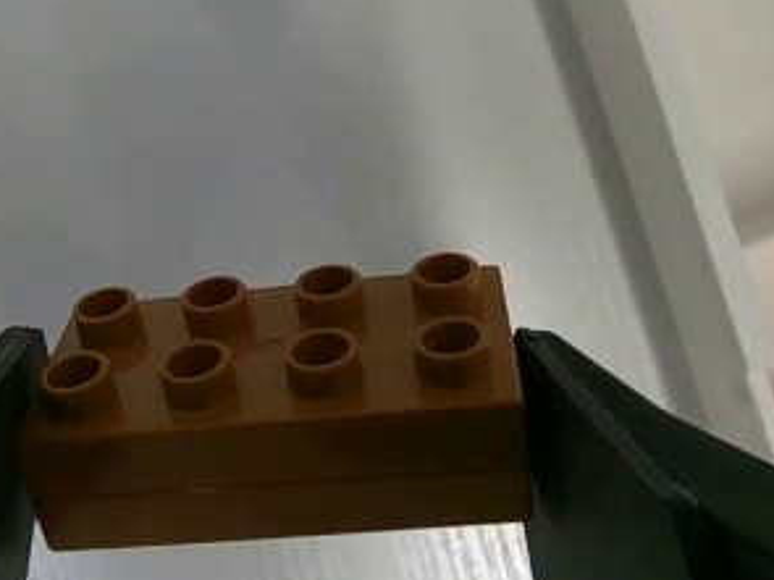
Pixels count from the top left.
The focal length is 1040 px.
Question: With col = int(2 * x / width), which index would the small brown lego at (x=211, y=394) get, column 1 or column 0?
Answer: column 0

Question: Does moving the small brown lego at (x=211, y=394) to the image centre require increasing its x-coordinate?
Answer: yes

